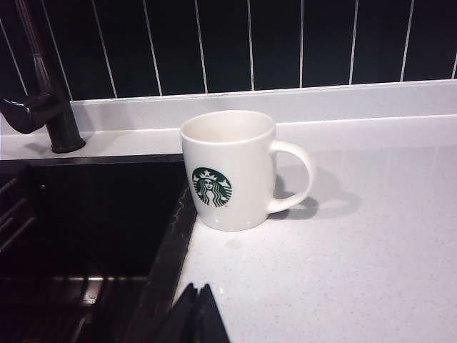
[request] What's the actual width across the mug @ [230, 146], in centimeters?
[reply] 10.7 centimeters.
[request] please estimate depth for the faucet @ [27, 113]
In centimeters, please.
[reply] 42.6 centimeters.
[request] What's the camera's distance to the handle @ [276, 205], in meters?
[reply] 0.299 meters.
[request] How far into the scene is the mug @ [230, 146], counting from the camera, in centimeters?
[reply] 25.9 centimeters.
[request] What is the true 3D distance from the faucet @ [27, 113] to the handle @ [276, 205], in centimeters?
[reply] 35.0 centimeters.
